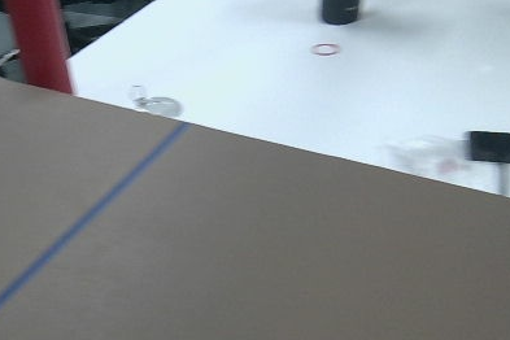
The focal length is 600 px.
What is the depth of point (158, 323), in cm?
43.5
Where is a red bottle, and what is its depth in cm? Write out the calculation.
Pixel: (39, 24)
Opposite edges: (12, 31), (62, 21)
Apparent size = √((62 - 12)² + (31 - 21)²) = 51 px
True size ≈ 6.2 cm
Depth = focal length · true size / apparent size = 600 · 6.2 / 51 = 72.9 cm
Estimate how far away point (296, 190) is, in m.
0.530
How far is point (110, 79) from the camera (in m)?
0.922
